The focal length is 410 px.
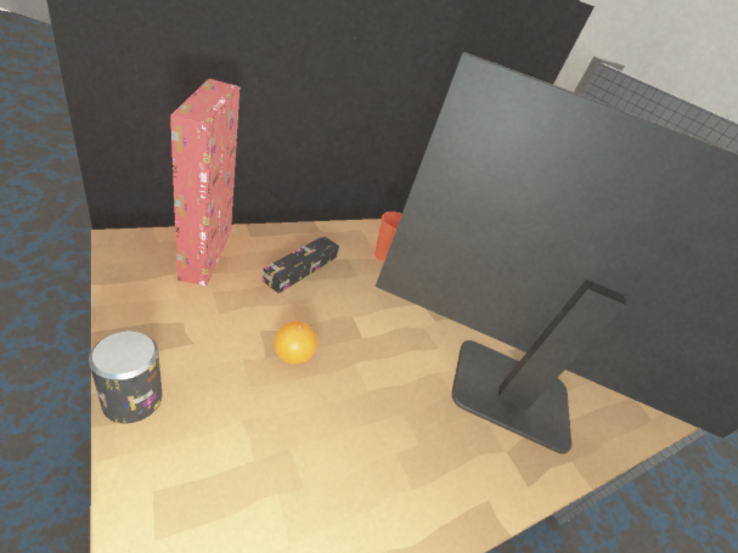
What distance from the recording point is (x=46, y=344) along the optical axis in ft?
4.361

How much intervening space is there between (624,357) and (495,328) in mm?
197

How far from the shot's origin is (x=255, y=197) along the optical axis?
1053 mm

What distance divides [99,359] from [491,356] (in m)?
0.657

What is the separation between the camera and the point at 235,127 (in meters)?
0.733

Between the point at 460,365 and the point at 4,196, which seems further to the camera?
the point at 4,196

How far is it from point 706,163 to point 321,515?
62.6cm

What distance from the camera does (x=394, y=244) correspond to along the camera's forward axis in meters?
0.660

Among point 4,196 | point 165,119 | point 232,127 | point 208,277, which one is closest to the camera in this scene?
point 232,127

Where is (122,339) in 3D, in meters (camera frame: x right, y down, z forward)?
(-0.310, 0.080, 0.509)

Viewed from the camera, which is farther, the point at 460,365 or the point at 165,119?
the point at 165,119

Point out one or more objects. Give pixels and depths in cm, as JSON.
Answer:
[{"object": "monitor", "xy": [575, 246], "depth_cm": 56.8}, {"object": "can", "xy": [127, 376], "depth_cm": 47.7}, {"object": "box", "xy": [299, 264], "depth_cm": 82.4}]

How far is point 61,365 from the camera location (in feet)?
4.236

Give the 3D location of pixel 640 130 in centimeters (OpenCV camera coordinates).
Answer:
(31.1, -16.7, 47.1)

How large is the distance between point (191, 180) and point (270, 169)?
16.30 inches

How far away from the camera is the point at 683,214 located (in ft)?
1.654

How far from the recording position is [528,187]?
1.787ft

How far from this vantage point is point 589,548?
130.6cm
